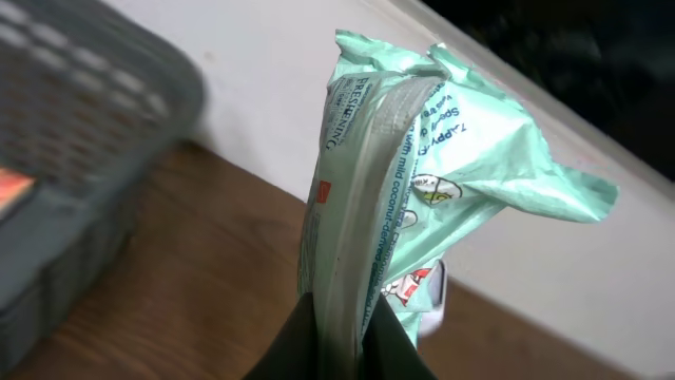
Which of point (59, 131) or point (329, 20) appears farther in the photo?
point (329, 20)

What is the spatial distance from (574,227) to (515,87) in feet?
0.904

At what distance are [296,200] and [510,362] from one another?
1.733 feet

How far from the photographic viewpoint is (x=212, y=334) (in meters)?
0.440

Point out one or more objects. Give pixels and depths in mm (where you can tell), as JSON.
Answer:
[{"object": "basket", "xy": [74, 158], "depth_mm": 382}, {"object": "green bag", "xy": [422, 179]}]

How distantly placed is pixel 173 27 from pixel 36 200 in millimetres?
277

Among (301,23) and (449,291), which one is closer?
(301,23)

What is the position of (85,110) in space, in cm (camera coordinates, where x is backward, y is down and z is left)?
(-33.6, -8.0, 25.3)

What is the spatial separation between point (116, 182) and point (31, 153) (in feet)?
0.935

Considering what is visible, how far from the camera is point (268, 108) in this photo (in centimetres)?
53.0

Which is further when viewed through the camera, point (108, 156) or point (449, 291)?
point (449, 291)

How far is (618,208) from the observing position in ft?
1.780

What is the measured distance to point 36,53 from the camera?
1.006 feet

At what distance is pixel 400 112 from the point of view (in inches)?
2.95

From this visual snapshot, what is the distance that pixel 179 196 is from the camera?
539mm

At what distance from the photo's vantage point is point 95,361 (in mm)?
366

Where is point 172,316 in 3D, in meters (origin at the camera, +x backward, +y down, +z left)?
(-0.429, 0.158, 0.212)

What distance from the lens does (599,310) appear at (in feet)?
2.346
